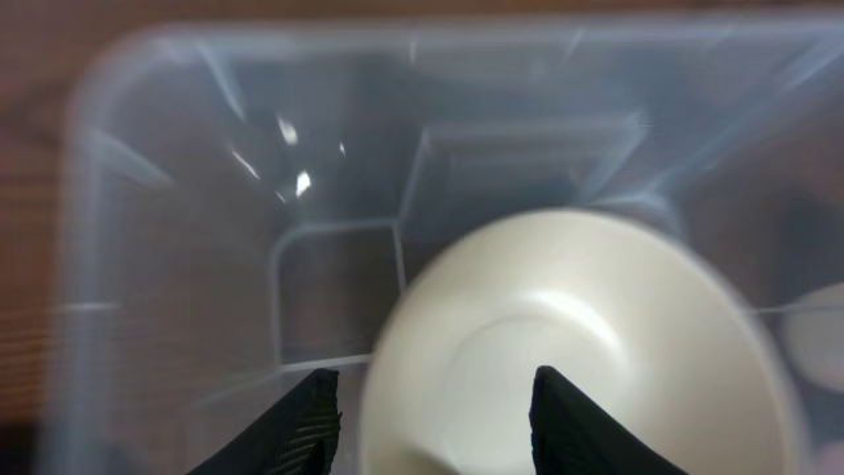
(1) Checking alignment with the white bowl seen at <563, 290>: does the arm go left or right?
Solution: Right.
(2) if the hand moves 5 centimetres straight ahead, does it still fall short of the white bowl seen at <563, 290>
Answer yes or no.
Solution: Yes.
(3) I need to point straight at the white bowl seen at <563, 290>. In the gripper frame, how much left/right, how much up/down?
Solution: Right: 6.7 centimetres / down: 4.1 centimetres.
